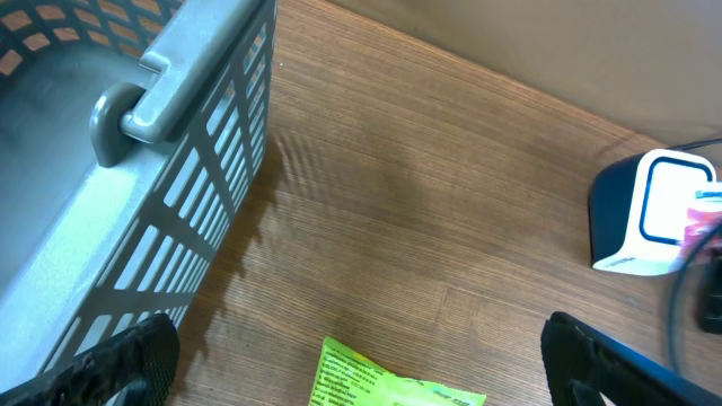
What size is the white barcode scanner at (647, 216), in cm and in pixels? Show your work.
Actual size ≈ 13.7 cm
Edges: (640, 274), (657, 149)
Apparent size = √((657 - 640)² + (274 - 149)²) = 126 px
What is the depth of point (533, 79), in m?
0.47
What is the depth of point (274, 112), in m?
0.40
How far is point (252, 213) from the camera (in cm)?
36.7
